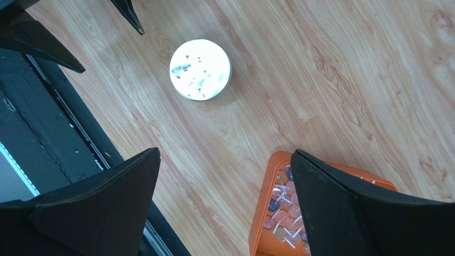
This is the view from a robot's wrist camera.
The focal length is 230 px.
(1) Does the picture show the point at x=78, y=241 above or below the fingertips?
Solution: below
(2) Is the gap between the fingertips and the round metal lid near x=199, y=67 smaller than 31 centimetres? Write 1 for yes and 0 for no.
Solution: 1
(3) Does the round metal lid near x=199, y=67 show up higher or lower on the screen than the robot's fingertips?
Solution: higher
